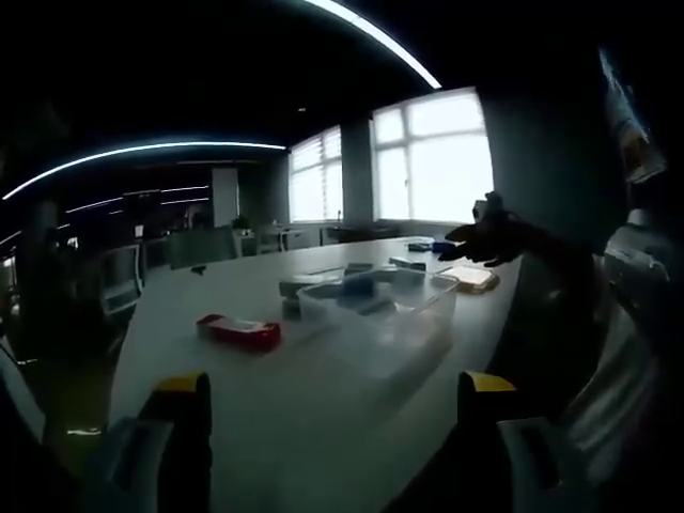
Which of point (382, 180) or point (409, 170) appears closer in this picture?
point (409, 170)

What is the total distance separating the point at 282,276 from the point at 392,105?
3.168 m

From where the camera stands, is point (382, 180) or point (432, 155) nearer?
point (432, 155)

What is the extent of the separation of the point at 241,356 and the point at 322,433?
17.0cm

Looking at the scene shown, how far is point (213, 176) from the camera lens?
492.3 centimetres

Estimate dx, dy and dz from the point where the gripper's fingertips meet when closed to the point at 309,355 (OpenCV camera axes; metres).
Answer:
(-0.037, 0.061, 0.162)

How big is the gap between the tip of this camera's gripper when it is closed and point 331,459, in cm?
9.5

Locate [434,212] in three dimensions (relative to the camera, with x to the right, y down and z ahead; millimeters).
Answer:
(1163, -727, 2531)

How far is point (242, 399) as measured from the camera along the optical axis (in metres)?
0.195

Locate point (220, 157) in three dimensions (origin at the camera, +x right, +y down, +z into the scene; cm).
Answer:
(-293.1, -281.7, 452.6)

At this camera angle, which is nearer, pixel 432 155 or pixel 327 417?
pixel 327 417

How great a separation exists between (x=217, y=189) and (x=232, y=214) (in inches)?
31.93

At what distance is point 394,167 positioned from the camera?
111.05 inches

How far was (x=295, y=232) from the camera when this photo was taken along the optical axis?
385.1 centimetres

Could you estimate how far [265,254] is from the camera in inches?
47.35

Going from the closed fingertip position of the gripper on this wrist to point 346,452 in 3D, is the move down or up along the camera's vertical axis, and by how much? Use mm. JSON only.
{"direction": "down", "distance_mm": 93}

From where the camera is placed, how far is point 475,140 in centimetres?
189.7

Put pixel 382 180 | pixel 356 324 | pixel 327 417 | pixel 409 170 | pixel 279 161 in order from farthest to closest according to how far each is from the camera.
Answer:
pixel 279 161
pixel 382 180
pixel 409 170
pixel 356 324
pixel 327 417

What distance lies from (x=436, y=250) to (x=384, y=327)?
1077mm

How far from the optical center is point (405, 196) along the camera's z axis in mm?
2796

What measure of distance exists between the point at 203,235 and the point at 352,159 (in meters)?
2.725

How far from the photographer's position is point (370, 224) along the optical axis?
3.270 metres

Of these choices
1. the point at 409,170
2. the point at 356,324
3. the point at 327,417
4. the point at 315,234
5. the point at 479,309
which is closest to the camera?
the point at 327,417

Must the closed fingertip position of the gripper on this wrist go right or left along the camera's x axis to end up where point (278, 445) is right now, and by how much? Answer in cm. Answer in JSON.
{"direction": "left", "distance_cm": 4.8}

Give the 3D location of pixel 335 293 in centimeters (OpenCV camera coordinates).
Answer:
(-0.7, 3.5, 36.8)

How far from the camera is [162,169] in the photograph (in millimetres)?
3842

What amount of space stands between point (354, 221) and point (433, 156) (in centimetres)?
160.2
